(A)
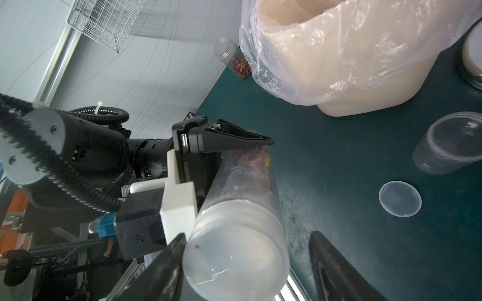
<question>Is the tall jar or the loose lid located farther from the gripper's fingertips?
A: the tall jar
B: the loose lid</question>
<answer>B</answer>
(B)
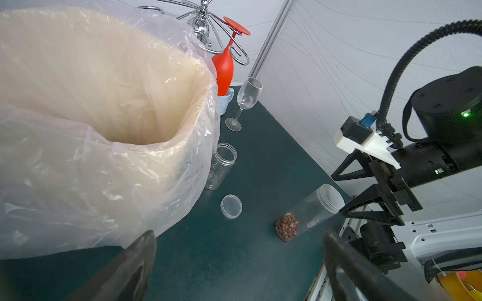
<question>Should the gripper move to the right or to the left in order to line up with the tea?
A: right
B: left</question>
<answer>A</answer>
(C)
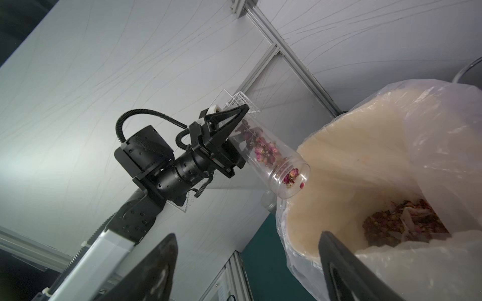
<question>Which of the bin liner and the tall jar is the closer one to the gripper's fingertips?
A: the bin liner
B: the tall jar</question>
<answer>B</answer>
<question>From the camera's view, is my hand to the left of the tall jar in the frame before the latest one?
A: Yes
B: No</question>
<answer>A</answer>
